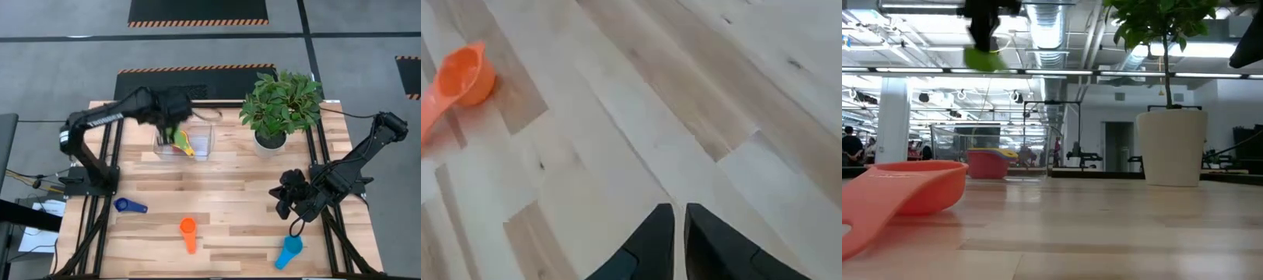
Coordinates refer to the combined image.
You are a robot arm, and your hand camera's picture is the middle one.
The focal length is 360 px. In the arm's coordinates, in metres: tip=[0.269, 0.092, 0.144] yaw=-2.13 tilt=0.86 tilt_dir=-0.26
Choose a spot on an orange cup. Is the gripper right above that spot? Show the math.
Orange cup: at (452, 90)
Where the gripper would land: (736, 278)
Offset right in the image ≈ -0.257 m
Offset up in the image ≈ 0.185 m
Image right, in the arm's axes = (cos(yaw), sin(yaw)) = (cos(-2.13), sin(-2.13)) = (-0.531, -0.848)
Image up, in the arm's axes = (-sin(yaw), cos(yaw)) = (0.848, -0.531)
Move = offset right * image right + offset up * image up = -0.257 * (-0.531, -0.848) + 0.185 * (0.848, -0.531) = (0.293, 0.120) m
Goal = tip + move = (0.269, 0.092) + (0.293, 0.120) = (0.562, 0.212) m
Length of the move = sqrt(0.293^2 + 0.120^2) = 0.317 m
Lined up (within 0.02 m)? 0.317 >= 0.02, so no
